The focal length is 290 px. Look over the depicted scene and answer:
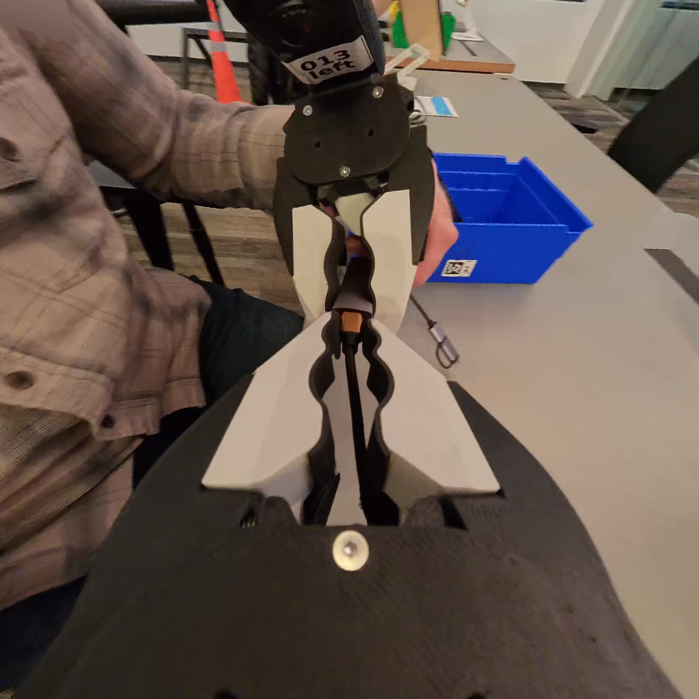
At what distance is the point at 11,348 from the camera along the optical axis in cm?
18.1

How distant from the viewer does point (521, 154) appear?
770mm

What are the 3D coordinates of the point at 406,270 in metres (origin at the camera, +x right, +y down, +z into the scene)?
(0.031, -0.043, 0.161)

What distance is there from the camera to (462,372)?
13.62 inches

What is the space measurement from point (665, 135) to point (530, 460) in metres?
1.387

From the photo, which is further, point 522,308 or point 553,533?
point 522,308

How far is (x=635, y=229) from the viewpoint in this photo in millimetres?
563

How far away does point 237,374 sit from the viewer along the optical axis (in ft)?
1.216

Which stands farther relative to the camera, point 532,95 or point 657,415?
point 532,95

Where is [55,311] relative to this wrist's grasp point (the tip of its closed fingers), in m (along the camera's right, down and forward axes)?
(-0.202, -0.011, 0.049)

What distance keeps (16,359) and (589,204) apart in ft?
2.910

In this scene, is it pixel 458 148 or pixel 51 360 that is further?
pixel 458 148

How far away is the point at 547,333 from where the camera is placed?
389 mm

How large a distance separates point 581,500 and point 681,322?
0.345 m

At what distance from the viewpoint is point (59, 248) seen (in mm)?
216

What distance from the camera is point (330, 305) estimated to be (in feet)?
0.572

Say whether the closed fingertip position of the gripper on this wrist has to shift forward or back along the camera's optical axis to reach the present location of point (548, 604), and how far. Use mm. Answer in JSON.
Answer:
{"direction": "back", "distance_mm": 108}

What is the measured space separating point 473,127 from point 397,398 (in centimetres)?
111.7

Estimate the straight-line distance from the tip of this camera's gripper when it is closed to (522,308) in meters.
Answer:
0.363

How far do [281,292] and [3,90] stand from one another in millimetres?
1231

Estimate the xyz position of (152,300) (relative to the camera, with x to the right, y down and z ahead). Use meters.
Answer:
(-0.204, -0.051, 0.304)

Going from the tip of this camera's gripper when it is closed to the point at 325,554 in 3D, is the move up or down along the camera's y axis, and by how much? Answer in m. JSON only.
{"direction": "down", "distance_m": 0.049}

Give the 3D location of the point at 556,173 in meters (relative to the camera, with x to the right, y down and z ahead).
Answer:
(0.502, -0.428, 0.711)

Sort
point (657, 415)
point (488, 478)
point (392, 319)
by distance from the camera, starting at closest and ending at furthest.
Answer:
1. point (488, 478)
2. point (392, 319)
3. point (657, 415)

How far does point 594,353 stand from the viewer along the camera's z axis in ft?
1.219

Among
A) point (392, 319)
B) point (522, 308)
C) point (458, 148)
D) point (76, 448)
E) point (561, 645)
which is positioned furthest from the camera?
point (458, 148)

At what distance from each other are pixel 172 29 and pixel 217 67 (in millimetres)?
1369
